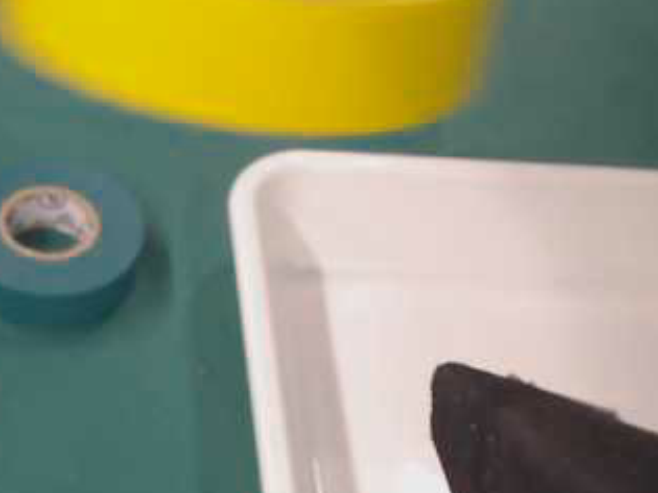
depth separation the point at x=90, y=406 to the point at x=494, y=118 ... 15.2 centimeters
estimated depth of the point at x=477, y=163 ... 51.0 centimeters
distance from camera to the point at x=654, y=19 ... 67.8 centimeters
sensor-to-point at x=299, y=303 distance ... 49.9 centimeters
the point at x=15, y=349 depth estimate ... 45.7 centimeters
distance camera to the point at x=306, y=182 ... 49.3 centimeters
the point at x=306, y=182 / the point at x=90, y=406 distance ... 11.4 centimeters
